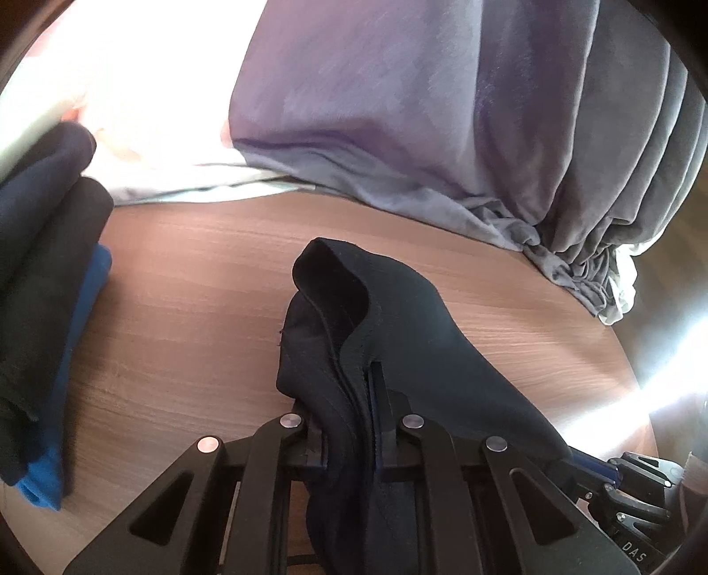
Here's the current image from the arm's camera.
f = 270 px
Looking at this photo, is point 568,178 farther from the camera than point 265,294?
yes

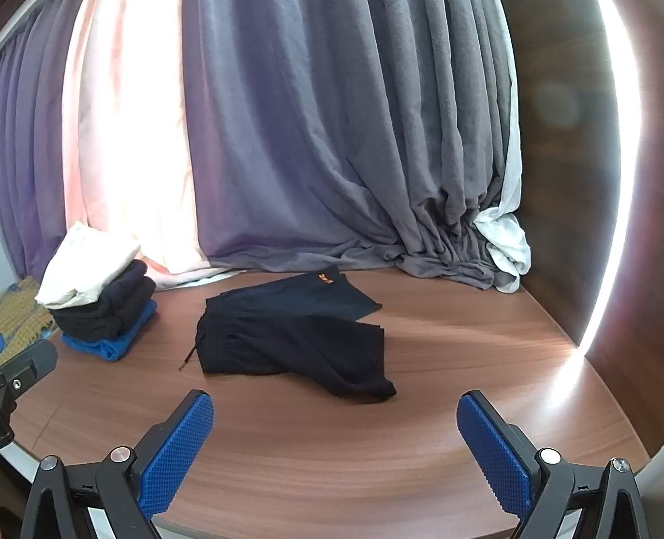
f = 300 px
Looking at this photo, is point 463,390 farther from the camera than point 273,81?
no

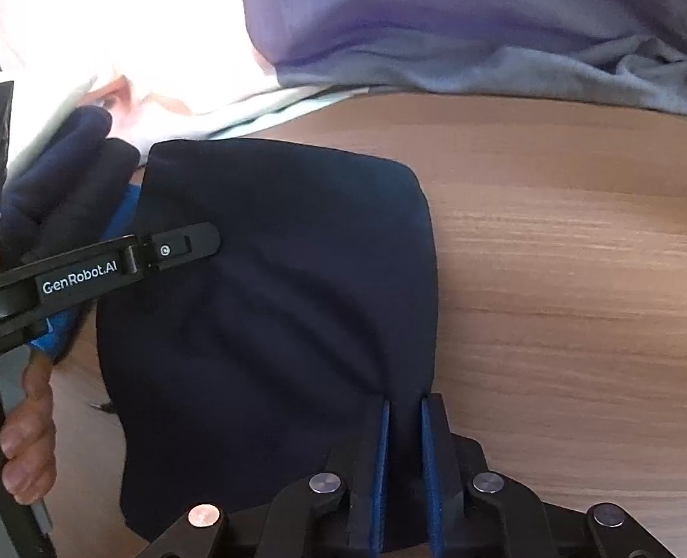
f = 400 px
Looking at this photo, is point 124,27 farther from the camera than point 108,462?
yes

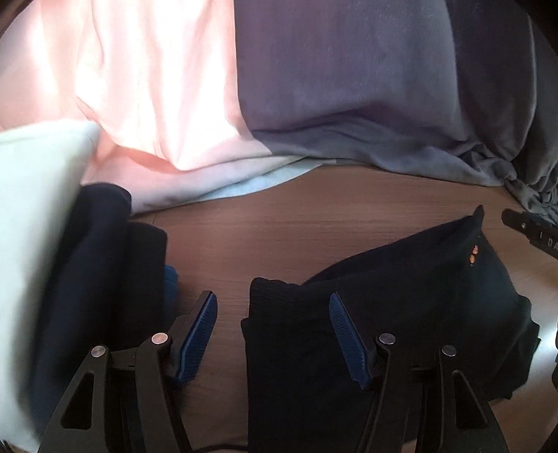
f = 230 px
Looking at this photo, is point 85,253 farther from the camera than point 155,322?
no

